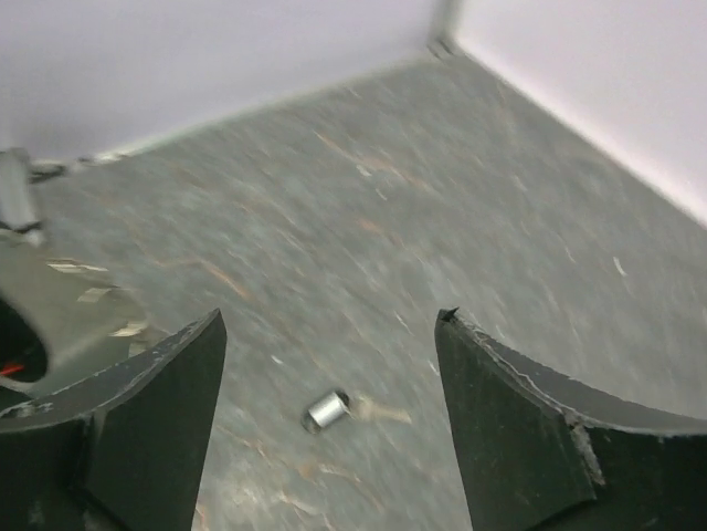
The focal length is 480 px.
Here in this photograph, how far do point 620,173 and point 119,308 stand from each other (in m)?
0.66

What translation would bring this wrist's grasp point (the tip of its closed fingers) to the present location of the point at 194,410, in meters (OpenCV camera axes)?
(-0.031, 0.018, -0.034)

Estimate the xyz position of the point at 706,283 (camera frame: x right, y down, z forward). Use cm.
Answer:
(39.4, 2.0, 54.6)

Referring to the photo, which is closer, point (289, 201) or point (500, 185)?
point (289, 201)

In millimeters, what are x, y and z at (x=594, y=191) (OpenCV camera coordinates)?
(312, -95, 628)

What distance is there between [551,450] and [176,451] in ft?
0.24

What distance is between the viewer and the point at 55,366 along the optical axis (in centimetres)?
20.7

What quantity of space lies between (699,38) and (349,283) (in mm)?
492

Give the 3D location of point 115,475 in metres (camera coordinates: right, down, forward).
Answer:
(-0.038, 0.033, 0.074)

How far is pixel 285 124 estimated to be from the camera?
0.68 metres

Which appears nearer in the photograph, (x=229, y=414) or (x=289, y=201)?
(x=229, y=414)

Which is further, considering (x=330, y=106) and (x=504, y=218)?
(x=330, y=106)

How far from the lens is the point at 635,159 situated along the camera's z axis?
66.6cm

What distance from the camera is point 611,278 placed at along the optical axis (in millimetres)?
542

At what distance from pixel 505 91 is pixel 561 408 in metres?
0.78

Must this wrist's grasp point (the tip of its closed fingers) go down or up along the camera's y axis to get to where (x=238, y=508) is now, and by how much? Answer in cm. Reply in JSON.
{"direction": "down", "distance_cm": 17.6}

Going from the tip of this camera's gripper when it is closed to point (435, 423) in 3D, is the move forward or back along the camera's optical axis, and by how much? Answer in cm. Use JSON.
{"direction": "forward", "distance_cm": 27.9}

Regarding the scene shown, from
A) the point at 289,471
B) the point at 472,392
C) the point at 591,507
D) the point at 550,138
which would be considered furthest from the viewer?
the point at 550,138

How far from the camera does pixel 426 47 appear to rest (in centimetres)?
87.8

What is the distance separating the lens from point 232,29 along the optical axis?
0.67 metres

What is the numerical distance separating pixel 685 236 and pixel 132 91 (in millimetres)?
743

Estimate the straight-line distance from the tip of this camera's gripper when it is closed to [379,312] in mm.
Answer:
350

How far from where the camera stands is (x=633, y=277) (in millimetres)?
546

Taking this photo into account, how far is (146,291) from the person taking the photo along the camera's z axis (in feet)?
1.62

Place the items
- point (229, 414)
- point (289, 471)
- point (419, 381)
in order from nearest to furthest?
point (289, 471) → point (229, 414) → point (419, 381)

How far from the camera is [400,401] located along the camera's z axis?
43.8 cm

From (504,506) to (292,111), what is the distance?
26.75 inches
